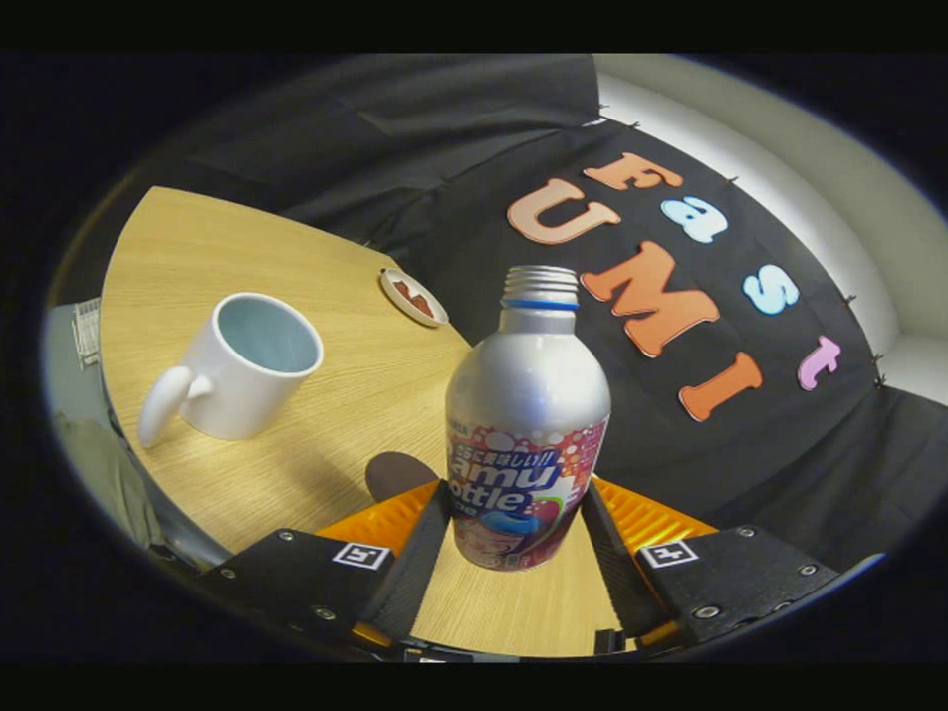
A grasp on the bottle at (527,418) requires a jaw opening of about 6 cm.
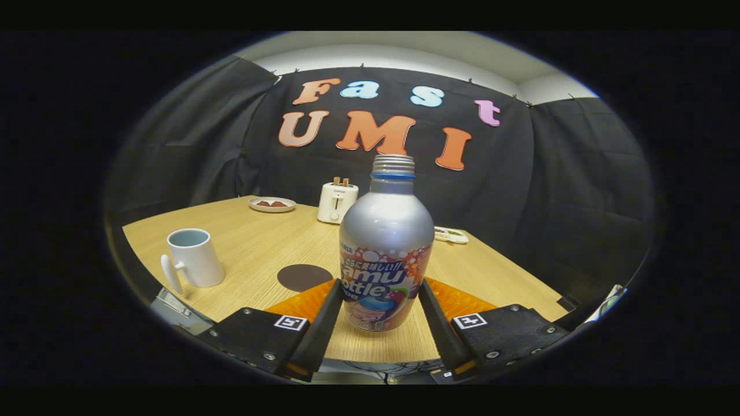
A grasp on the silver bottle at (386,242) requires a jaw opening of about 6 cm.
